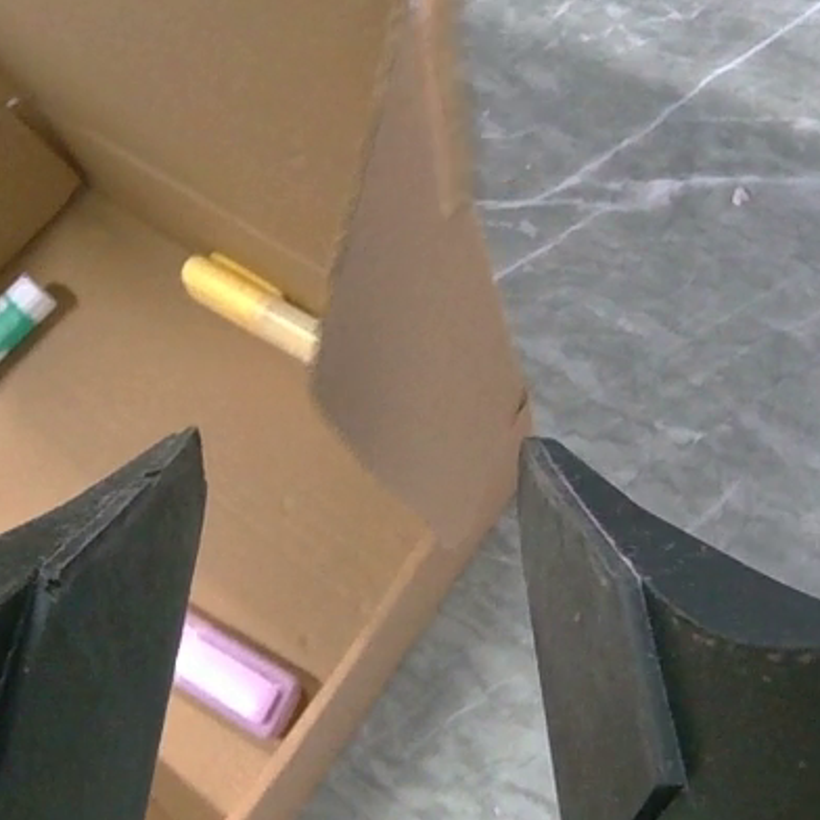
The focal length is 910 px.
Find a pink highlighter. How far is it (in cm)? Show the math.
Position in the image: (229, 676)
Endpoints: (214, 709), (250, 650)
Size in the image = √((250 − 214)² + (709 − 650)²) = 69 px
Physical size ≈ 2.4 cm
Distance from the camera = focal length × physical size / size in the image = 910 × 2.4 / 69 = 31.7 cm
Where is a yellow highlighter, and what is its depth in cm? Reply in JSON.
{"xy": [222, 285], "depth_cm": 37.5}
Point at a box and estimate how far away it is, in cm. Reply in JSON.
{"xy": [168, 3], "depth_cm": 21.8}
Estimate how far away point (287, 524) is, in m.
0.351
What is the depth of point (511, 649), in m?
0.320
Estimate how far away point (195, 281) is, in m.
0.380
